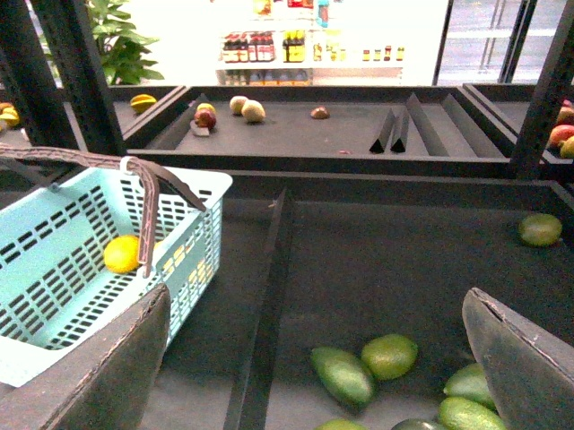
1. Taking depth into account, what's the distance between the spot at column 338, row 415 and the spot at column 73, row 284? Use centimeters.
~50.5 centimeters
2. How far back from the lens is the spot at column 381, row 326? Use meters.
~0.595 meters
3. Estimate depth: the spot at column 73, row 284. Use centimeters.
~63.9 centimeters
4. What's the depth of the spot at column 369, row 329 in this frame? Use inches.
~23.3 inches
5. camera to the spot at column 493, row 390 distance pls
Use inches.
~3.5 inches
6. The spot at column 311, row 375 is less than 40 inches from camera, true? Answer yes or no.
yes
